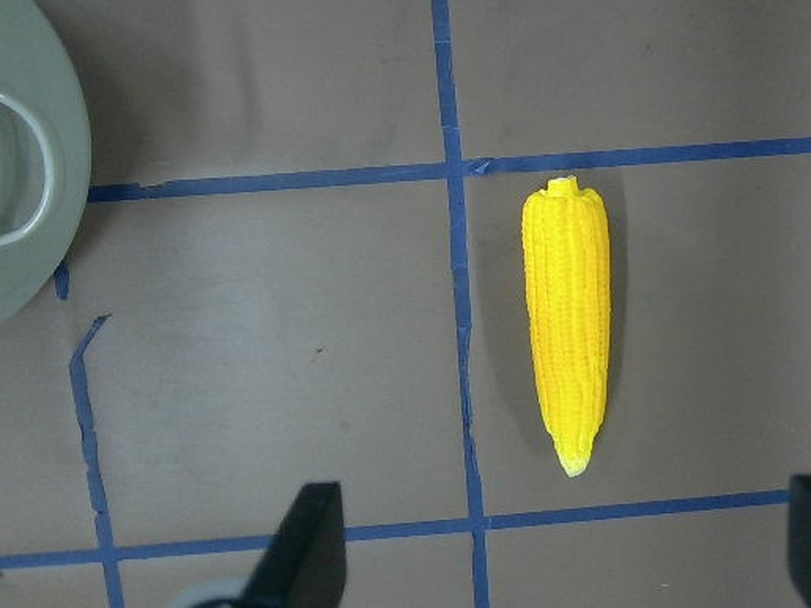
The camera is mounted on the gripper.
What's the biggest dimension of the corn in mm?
Around 192 millimetres

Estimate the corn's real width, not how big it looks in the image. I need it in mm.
Around 48 millimetres

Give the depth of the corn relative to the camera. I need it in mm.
Around 424 millimetres

